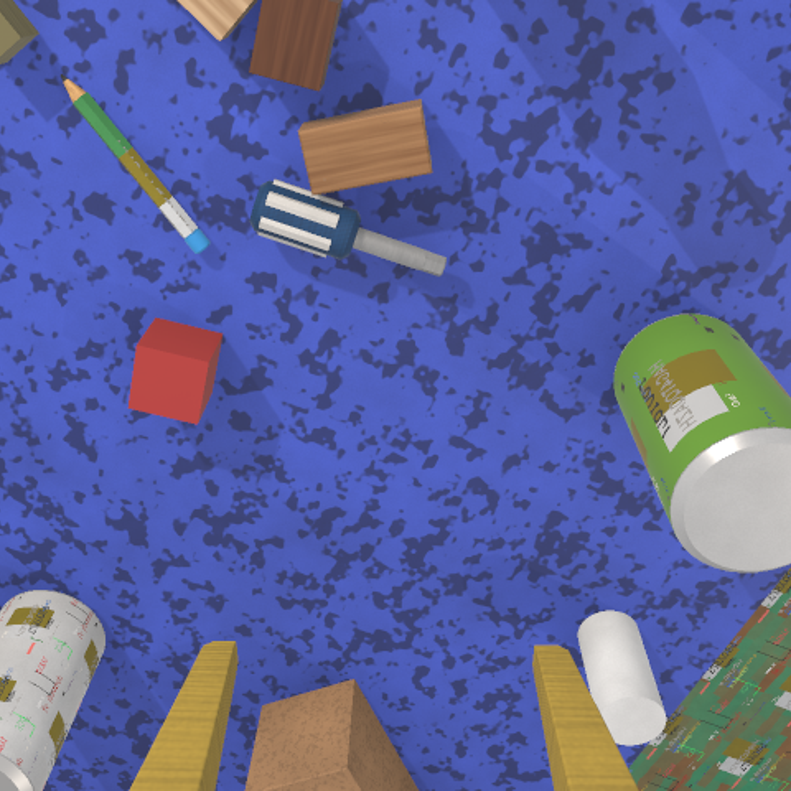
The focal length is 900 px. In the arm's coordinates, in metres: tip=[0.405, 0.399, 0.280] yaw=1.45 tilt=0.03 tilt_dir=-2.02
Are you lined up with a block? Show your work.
Block: at (366, 147)
Going straight down, the gripper lands at: (406, 175)
Error right in the image ≈ -0.017 m
Error up in the image ≈ 0.018 m
Image right, in the arm's axes = (cos(yaw), sin(yaw)) = (cos(1.45), sin(1.45)) = (0.121, 0.993)
Image up, in the arm's axes = (-sin(yaw), cos(yaw)) = (-0.993, 0.121)
Move = error right * image right + error up * image up = -0.017 * (0.121, 0.993) + 0.018 * (-0.993, 0.121) = (-0.020, -0.015) m
Target = tip + move = (0.405, 0.399) + (-0.020, -0.015) = (0.385, 0.384) m
Length of the move = sqrt((-0.020)^2 + (-0.015)^2) = 0.025 m
Lined up (within 0.02 m)? 0.025 >= 0.02, so no
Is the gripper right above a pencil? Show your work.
Pencil: at (135, 167)
Going straight down, the gripper lands at: (406, 175)
Error right in the image ≈ -0.124 m
Error up in the image ≈ 0.006 m
Image right, in the arm's axes = (cos(yaw), sin(yaw)) = (cos(1.45), sin(1.45)) = (0.121, 0.993)
Image up, in the arm's axes = (-sin(yaw), cos(yaw)) = (-0.993, 0.121)
Move = error right * image right + error up * image up = -0.124 * (0.121, 0.993) + 0.006 * (-0.993, 0.121) = (-0.021, -0.122) m
Target = tip + move = (0.405, 0.399) + (-0.021, -0.122) = (0.384, 0.277) m
Length of the move = sqrt((-0.021)^2 + (-0.122)^2) = 0.124 m
Lined up (within 0.02 m)? 0.124 >= 0.02, so no
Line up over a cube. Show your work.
Cube: at (175, 369)
Going straight down, the gripper lands at: (406, 175)
Error right in the image ≈ -0.109 m
Error up in the image ≈ -0.084 m
Image right, in the arm's axes = (cos(yaw), sin(yaw)) = (cos(1.45), sin(1.45)) = (0.121, 0.993)
Image up, in the arm's axes = (-sin(yaw), cos(yaw)) = (-0.993, 0.121)
Move = error right * image right + error up * image up = -0.109 * (0.121, 0.993) + (-0.084) * (-0.993, 0.121) = (0.070, -0.118) m
Target = tip + move = (0.405, 0.399) + (0.070, -0.118) = (0.475, 0.281) m
Length of the move = sqrt(0.070^2 + (-0.118)^2) = 0.137 m
Lined up before the move (within 0.02 m)? 0.137 >= 0.02, so no
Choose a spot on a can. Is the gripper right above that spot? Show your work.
Can: at (727, 447)
Going straight down, the gripper lands at: (406, 175)
Error right in the image ≈ 0.120 m
Error up in the image ≈ -0.072 m
Image right, in the arm's axes = (cos(yaw), sin(yaw)) = (cos(1.45), sin(1.45)) = (0.121, 0.993)
Image up, in the arm's axes = (-sin(yaw), cos(yaw)) = (-0.993, 0.121)
Move = error right * image right + error up * image up = 0.120 * (0.121, 0.993) + (-0.072) * (-0.993, 0.121) = (0.086, 0.110) m
Target = tip + move = (0.405, 0.399) + (0.086, 0.110) = (0.491, 0.509) m
Length of the move = sqrt(0.086^2 + 0.110^2) = 0.140 m
Lined up (within 0.02 m)? 0.140 >= 0.02, so no
